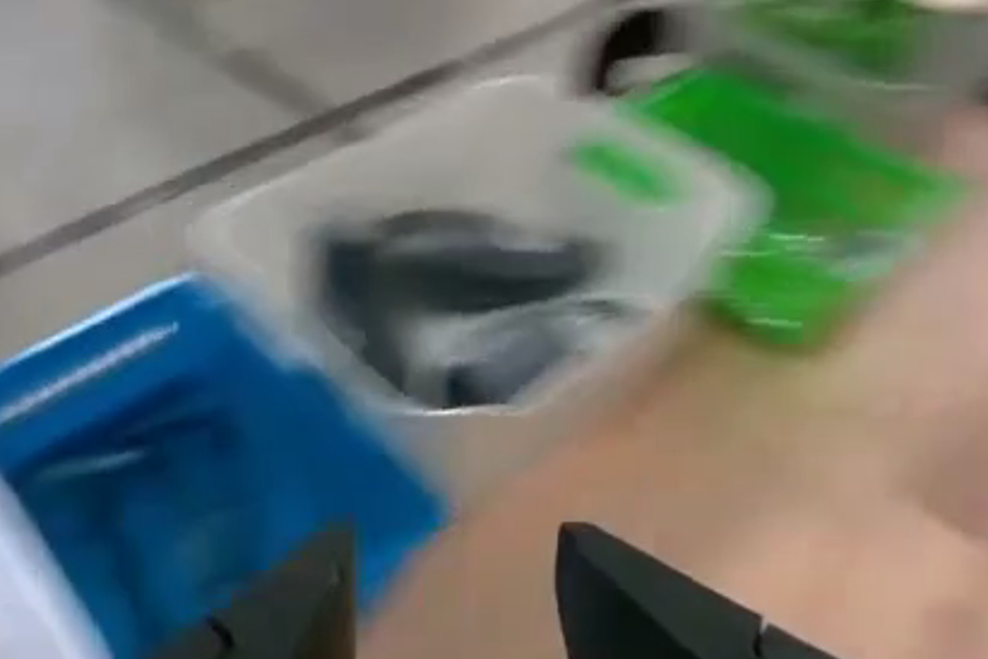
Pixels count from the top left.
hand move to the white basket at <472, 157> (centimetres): right: 2.9; up: 5.2; forward: 31.1
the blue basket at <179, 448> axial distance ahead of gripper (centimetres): 20.1
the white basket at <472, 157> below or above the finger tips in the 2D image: above
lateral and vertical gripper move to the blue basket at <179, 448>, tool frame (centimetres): left: 9.7; down: 6.0
